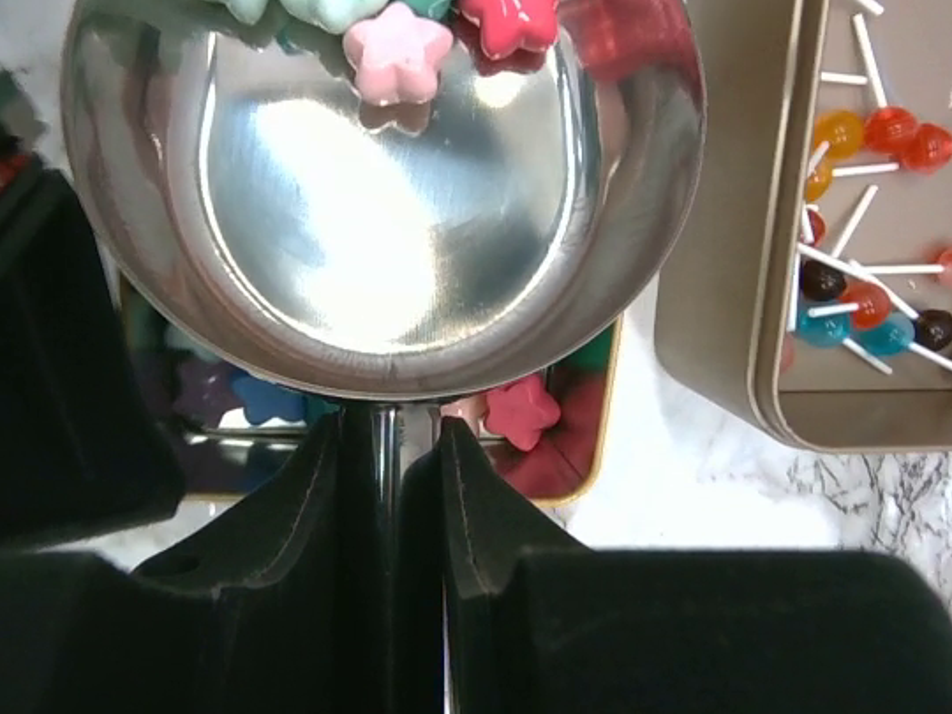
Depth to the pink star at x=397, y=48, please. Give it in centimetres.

14.9

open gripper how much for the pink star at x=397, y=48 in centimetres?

2.1

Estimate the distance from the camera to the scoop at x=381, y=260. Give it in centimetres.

15.1

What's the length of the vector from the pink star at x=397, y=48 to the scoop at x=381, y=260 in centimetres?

4.6

